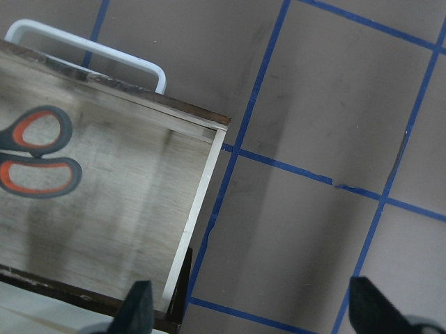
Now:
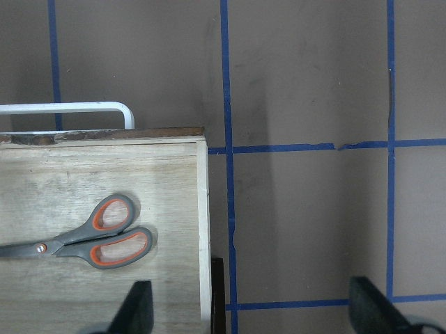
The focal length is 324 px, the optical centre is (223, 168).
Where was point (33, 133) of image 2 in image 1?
[67, 63]
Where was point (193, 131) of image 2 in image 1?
[220, 118]
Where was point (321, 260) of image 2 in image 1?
[282, 283]
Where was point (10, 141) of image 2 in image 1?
[43, 62]
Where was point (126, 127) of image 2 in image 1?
[157, 92]
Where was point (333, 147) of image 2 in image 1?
[330, 183]
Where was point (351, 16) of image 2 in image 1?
[390, 71]
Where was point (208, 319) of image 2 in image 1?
[169, 298]
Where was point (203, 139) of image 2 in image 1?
[225, 130]
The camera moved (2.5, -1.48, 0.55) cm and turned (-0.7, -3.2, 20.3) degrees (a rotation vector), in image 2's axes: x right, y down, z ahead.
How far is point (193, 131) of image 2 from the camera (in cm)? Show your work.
Same point in image 1: (220, 118)
Lens distortion: small
Corrected for the turn = (220, 118) rotated by (0.7, 3.2, -20.3) degrees = (220, 115)
Shift in x = 220 - 193 = 27 px
Pixels from centre = 220 - 223 = -3 px
Depth = (focal length * move right - pixels from centre * move ahead) / shift = (324 * 2.5 - (-3) * 0.55) / 27 = (810 - (-1.65)) / 27 = 811.65 / 27 = 30.1 cm
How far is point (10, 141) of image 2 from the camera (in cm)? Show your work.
Same point in image 1: (43, 62)
Lens distortion: small
Corrected for the turn = (43, 62) rotated by (0.7, 3.2, -20.3) degrees = (40, 125)
Shift in x = 40 - 10 = 30 px
Pixels from centre = 40 - 223 = -183 px
Depth = (focal length * move right - pixels from centre * move ahead) / shift = (324 * 2.5 - (-183) * 0.55) / 30 = (810 - (-100.65)) / 30 = 910.65 / 30 = 30.4 cm
